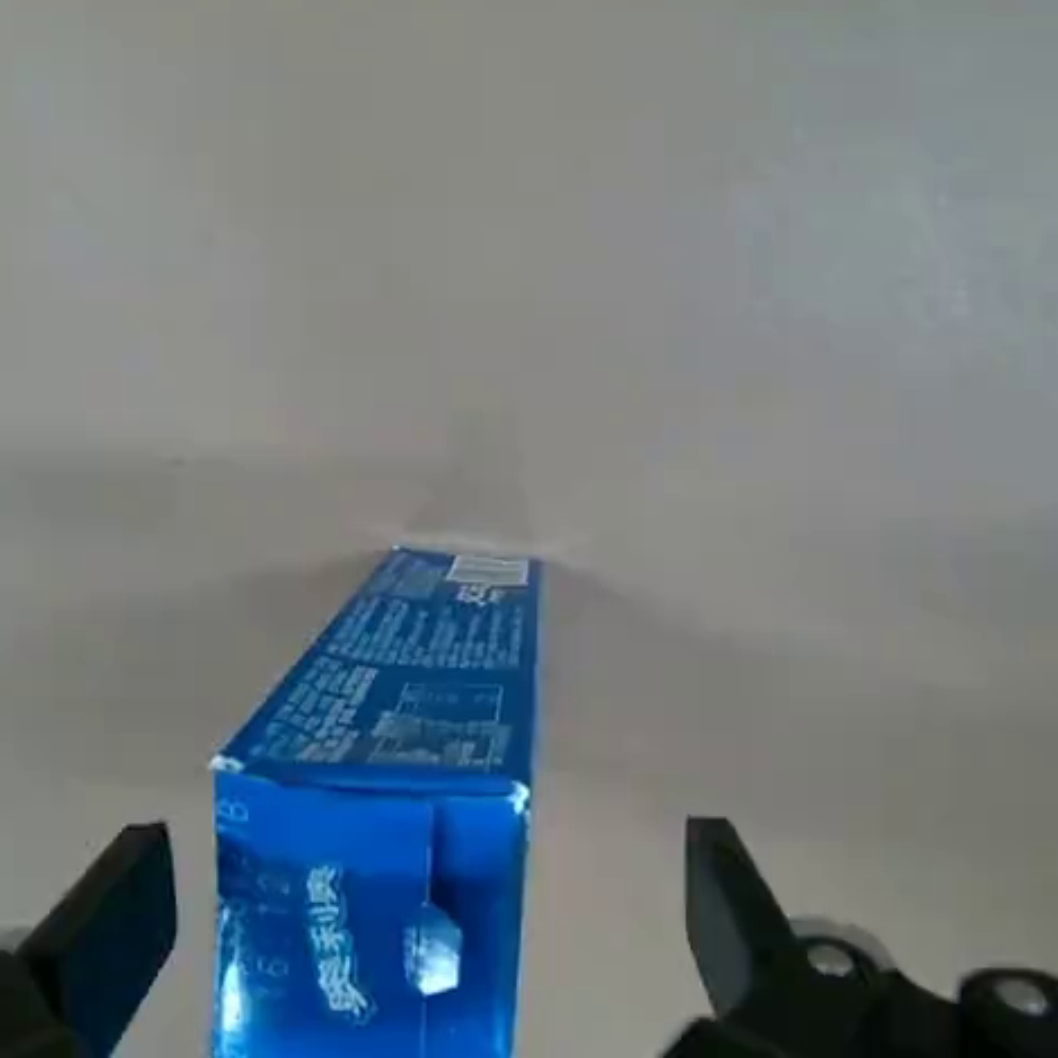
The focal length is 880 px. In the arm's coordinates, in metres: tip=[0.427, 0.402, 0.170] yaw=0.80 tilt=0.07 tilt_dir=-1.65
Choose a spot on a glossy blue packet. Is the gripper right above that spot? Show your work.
Glossy blue packet: pixel (371, 898)
Spot straight below the gripper: (437, 826)
Error right in the image ≈ -0.010 m
Error up in the image ≈ -0.004 m
Image right, in the arm's axes = (cos(yaw), sin(yaw)) = (cos(0.80), sin(0.80)) = (0.697, 0.717)
Image up, in the arm's axes = (-sin(yaw), cos(yaw)) = (-0.717, 0.697)
Move = error right × image right + error up × image up = -0.010 × (0.697, 0.717) + (-0.004) × (-0.717, 0.697) = (-0.004, -0.010) m
New position = tip + move = (0.427, 0.402) + (-0.004, -0.010) = (0.423, 0.392) m
Length of the move = √((-0.004)² + (-0.010)²) = 0.011 m
Lined up (within 0.02 m)? 0.011 < 0.02, so yes
